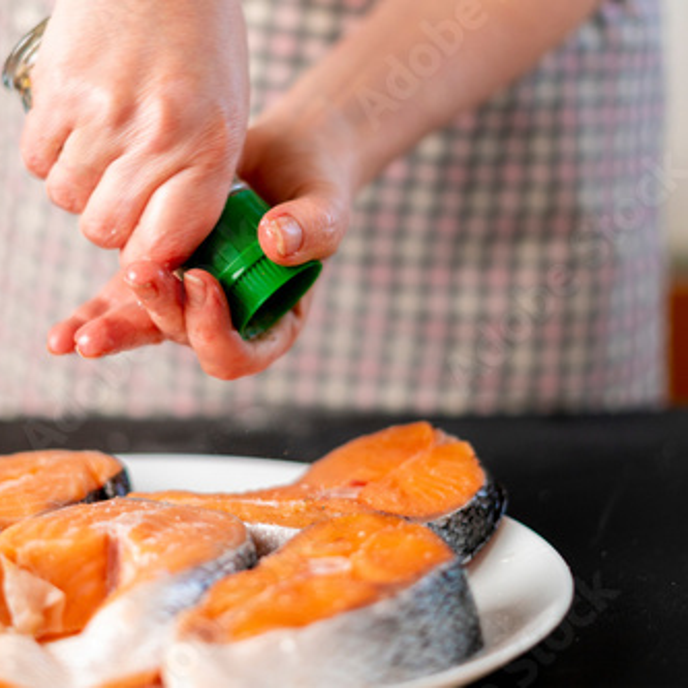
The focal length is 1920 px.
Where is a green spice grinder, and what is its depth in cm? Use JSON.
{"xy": [222, 244], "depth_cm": 67.4}
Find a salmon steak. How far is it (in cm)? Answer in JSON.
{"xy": [32, 593], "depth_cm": 59.0}
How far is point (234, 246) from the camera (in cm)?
67.0
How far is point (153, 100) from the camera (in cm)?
67.2
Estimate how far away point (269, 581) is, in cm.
57.8
